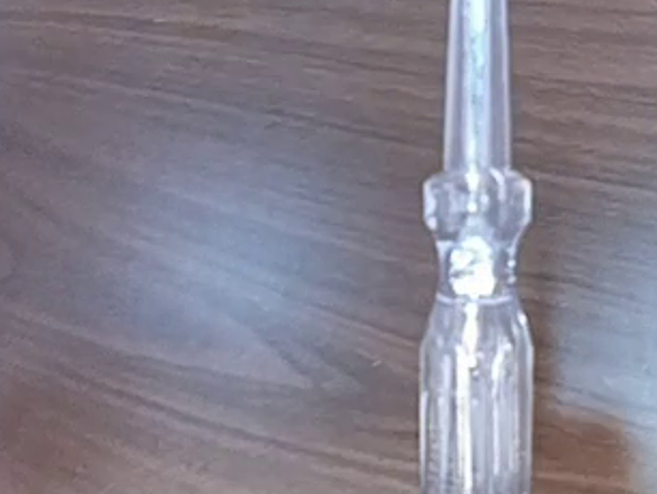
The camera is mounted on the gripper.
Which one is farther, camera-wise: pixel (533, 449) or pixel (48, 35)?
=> pixel (48, 35)
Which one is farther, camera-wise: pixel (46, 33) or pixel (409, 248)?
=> pixel (46, 33)
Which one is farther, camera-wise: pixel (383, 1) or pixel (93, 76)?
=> pixel (93, 76)
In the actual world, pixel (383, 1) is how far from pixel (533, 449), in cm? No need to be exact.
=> 20cm
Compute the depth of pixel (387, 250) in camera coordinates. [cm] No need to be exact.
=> 28cm
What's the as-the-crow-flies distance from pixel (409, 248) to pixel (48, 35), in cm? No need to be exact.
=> 26cm
